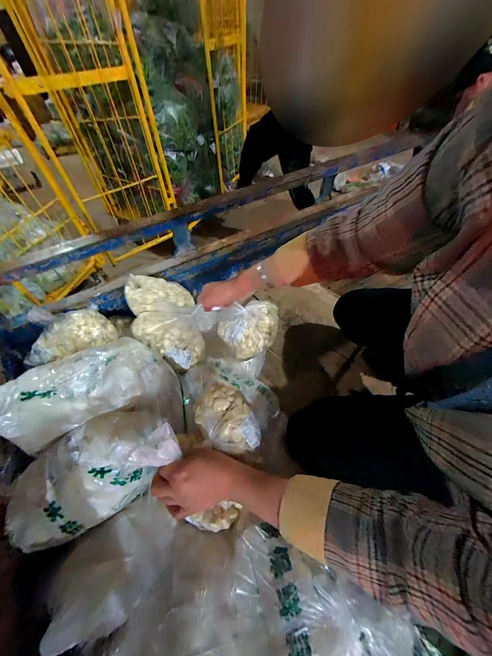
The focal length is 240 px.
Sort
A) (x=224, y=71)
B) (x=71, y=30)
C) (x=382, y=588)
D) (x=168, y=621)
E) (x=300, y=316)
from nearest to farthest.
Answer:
(x=382, y=588), (x=168, y=621), (x=300, y=316), (x=71, y=30), (x=224, y=71)

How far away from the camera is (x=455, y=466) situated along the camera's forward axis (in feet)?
0.679

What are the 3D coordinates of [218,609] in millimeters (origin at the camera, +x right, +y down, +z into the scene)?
(-35, 364, 306)

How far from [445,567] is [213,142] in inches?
80.92

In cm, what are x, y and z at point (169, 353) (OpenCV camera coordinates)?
(-17.4, 5.7, 53.8)

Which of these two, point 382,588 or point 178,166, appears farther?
point 178,166

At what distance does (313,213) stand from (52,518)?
0.964 m

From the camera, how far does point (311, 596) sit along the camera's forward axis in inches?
11.51

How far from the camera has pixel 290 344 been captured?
760 millimetres

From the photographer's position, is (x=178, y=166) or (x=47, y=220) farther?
(x=178, y=166)

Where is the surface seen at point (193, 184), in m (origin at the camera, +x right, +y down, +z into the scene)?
(-0.365, -1.001, 1.657)

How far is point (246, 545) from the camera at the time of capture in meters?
0.346

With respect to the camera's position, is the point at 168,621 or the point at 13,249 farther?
the point at 13,249

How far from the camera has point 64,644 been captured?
11.10 inches

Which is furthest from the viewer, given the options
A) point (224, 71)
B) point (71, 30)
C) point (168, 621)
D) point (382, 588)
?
point (224, 71)

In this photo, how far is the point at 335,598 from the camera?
29.4 centimetres

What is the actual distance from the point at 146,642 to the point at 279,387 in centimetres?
51.8

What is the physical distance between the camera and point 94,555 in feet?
1.171

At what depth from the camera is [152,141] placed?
131.2cm

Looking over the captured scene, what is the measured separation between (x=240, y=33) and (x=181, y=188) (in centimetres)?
92.8

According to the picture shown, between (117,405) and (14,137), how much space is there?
53.67 inches

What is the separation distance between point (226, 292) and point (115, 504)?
0.404 metres

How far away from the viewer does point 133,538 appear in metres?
0.382
